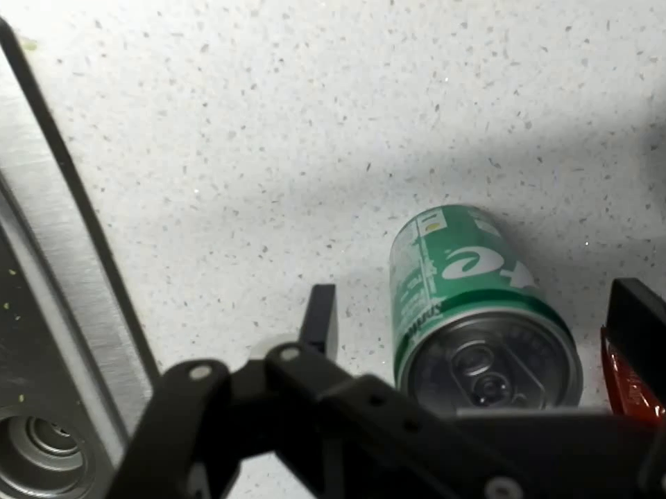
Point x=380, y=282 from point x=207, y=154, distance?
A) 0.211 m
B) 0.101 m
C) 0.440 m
B
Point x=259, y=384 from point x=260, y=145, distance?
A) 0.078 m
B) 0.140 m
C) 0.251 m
B
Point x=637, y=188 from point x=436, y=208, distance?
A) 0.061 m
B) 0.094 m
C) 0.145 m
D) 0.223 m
B
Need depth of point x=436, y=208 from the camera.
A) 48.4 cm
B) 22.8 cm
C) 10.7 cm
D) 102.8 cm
B
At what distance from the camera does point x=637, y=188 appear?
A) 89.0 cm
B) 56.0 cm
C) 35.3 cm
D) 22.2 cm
D
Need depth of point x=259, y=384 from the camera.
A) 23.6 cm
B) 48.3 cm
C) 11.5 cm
C
